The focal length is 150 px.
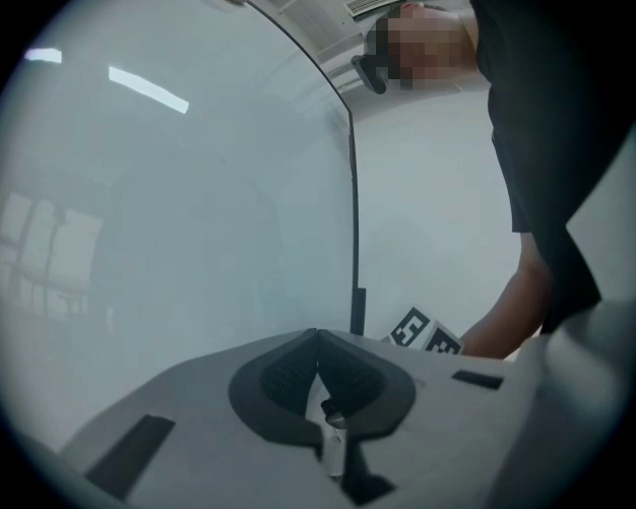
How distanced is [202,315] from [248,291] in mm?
42

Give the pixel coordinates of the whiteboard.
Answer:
[174, 217]

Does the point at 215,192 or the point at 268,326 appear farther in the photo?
the point at 268,326

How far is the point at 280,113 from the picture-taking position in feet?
0.541

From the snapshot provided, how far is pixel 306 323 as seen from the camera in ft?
0.596

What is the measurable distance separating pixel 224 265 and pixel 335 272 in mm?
177

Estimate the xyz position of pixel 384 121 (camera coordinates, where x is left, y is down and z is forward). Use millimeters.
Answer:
(-540, -1079, 951)

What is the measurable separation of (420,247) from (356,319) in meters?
0.631

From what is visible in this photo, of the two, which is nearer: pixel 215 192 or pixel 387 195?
pixel 215 192

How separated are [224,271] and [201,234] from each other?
0.033m

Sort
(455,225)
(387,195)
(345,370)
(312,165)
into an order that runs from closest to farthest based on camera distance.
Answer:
(345,370)
(312,165)
(455,225)
(387,195)

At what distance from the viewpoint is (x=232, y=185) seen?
0.381 feet

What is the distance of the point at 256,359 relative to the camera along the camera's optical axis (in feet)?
0.207

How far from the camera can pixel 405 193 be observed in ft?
2.573

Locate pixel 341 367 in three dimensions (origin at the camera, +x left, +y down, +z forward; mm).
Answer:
(-15, 68, 80)

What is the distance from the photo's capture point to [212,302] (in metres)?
0.098

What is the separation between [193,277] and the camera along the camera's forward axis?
0.292ft

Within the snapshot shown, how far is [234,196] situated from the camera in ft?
0.387
